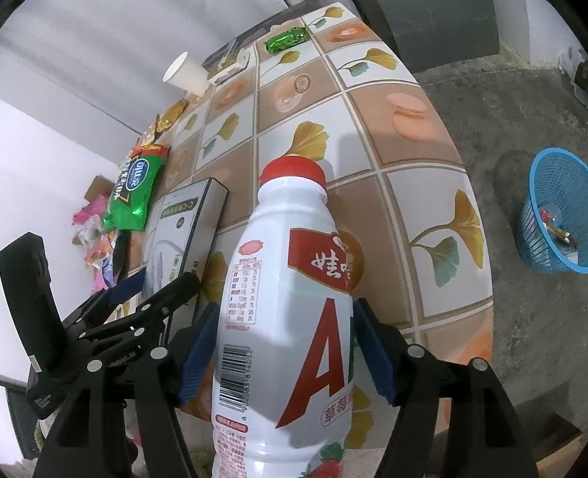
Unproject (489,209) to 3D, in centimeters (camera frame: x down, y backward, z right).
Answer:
(-8.3, -47.2, 51.6)

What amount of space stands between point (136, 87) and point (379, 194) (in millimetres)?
1360

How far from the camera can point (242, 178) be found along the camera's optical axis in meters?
0.216

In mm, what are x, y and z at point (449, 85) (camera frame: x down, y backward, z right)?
(-576, -620, 587)

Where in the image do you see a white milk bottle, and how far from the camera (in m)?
[283, 323], 0.081 m

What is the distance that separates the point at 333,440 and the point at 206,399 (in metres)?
0.130

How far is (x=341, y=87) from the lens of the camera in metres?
0.192

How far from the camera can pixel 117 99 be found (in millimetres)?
880

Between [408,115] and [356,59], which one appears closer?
[408,115]

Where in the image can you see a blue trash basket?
[556,218]

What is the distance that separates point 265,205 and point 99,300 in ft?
0.606

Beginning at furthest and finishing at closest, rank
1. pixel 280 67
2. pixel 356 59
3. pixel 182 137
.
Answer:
pixel 182 137 → pixel 280 67 → pixel 356 59

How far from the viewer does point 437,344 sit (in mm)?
102

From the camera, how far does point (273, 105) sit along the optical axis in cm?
23.7

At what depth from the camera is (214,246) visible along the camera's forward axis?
8.02 inches

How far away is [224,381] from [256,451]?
0.101ft

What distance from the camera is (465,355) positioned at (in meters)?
0.094

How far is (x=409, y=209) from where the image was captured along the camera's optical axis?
130 millimetres

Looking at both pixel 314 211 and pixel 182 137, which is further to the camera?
pixel 182 137
